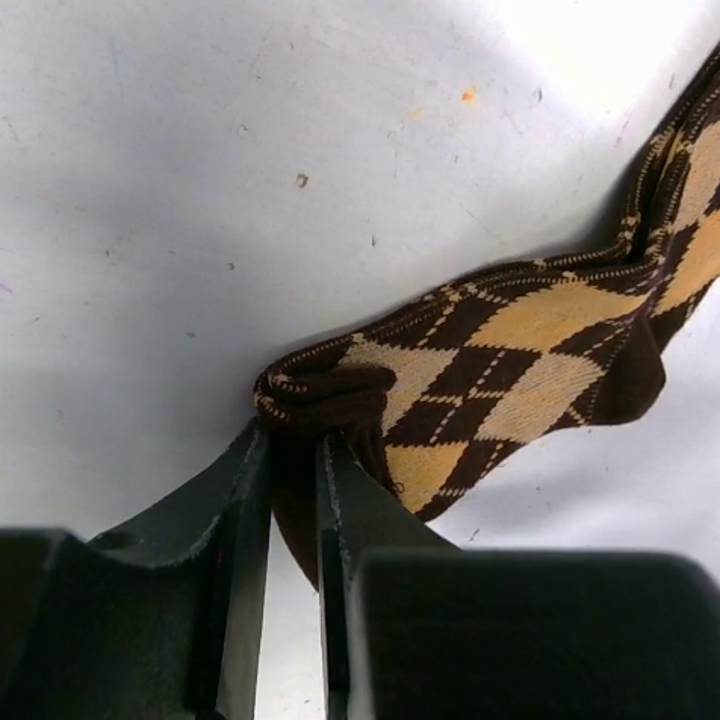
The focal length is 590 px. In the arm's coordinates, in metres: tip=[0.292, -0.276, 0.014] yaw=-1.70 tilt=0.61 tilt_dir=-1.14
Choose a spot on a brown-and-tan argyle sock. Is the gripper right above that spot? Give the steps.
Brown-and-tan argyle sock: pixel (524, 350)
Going straight down, the gripper lands at: (294, 431)
Offset right in the picture ≈ 0.072 m
Offset up in the picture ≈ 0.006 m
Picture right, in the arm's axes = (cos(yaw), sin(yaw)) = (cos(-1.70), sin(-1.70)) = (-0.129, -0.992)
Picture up, in the arm's axes = (-sin(yaw), cos(yaw)) = (0.992, -0.129)
Move = offset right * picture right + offset up * picture up = 0.072 * (-0.129, -0.992) + 0.006 * (0.992, -0.129) = (-0.003, -0.072) m
New position = tip + move = (0.292, -0.276) + (-0.003, -0.072) = (0.289, -0.348) m
Distance to move = sqrt((-0.003)^2 + (-0.072)^2) = 0.072 m
Lined up (within 0.02 m)? 0.072 >= 0.02, so no
